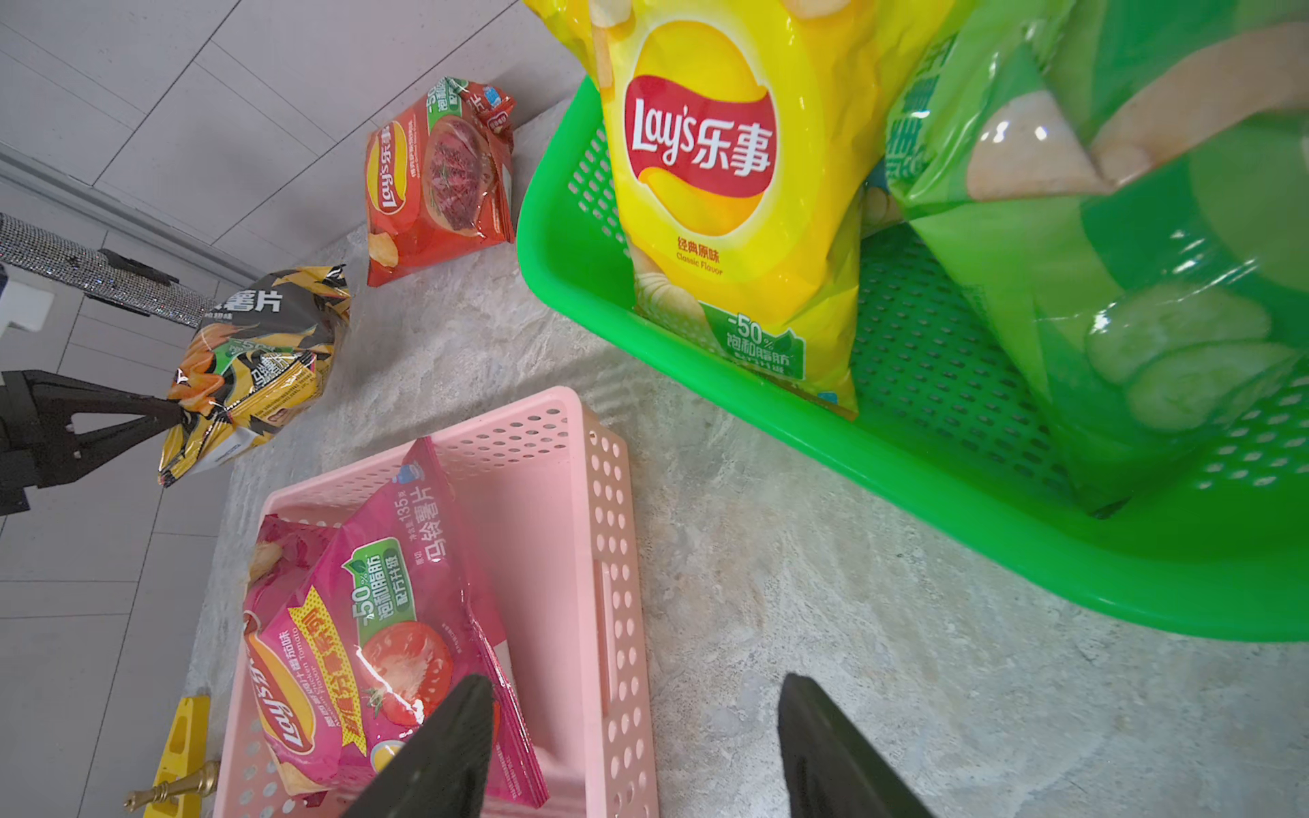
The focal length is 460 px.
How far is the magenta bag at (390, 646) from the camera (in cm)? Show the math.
Physical size ≈ 16.6 cm
Edge pixels: (254, 683), (499, 617)
Apparent size = √((499 − 254)² + (683 − 617)²) = 254 px
Depth = focal length × physical size ÷ apparent size = 460 × 16.6 ÷ 254 = 30.1 cm
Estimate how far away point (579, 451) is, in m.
0.25
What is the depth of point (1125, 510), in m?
0.19
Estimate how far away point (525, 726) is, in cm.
31.4
